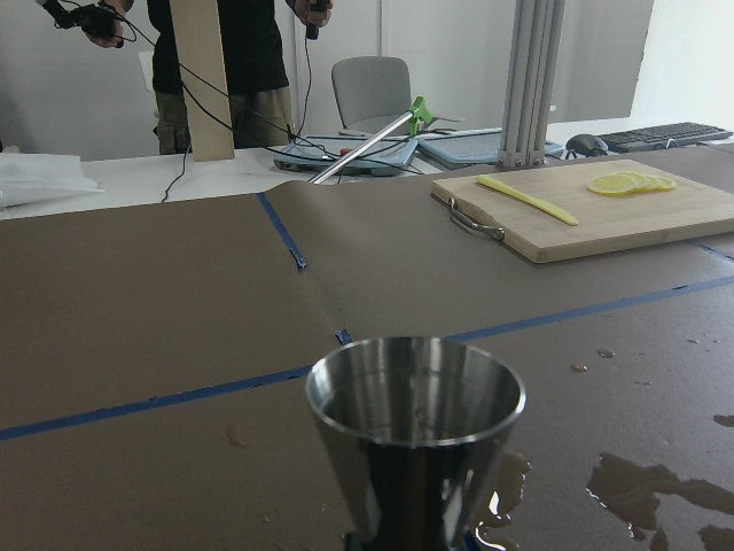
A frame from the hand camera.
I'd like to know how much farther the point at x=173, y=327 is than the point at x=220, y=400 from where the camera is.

76 mm

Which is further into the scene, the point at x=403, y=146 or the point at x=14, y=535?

the point at x=403, y=146

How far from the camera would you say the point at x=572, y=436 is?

308 mm

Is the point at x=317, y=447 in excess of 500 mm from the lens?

no

